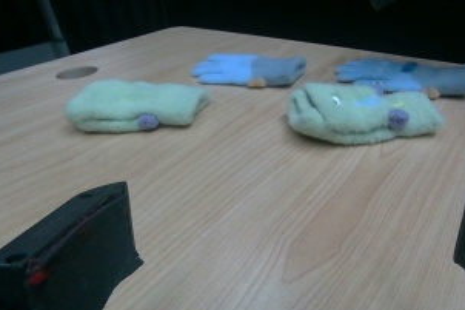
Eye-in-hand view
**Question:** How long would the fuzzy green glove at [341, 113] be if I held it up to a ruler in mm? Digits only.
**Answer:** 117

